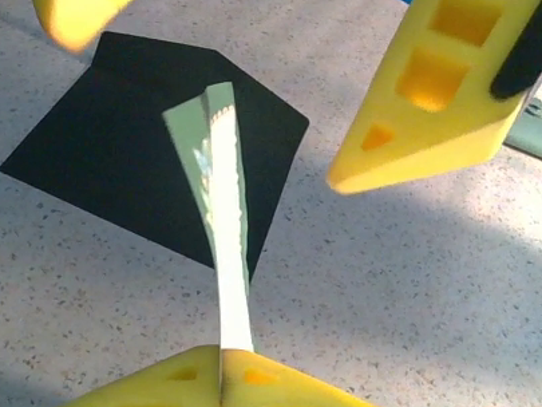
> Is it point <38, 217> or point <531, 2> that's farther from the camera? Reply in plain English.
Probably point <38, 217>.
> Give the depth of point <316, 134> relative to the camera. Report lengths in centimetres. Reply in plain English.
Around 43.4 cm.
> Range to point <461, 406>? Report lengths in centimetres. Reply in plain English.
Approximately 32.7 cm.
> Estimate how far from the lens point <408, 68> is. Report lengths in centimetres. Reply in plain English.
10.0 cm.
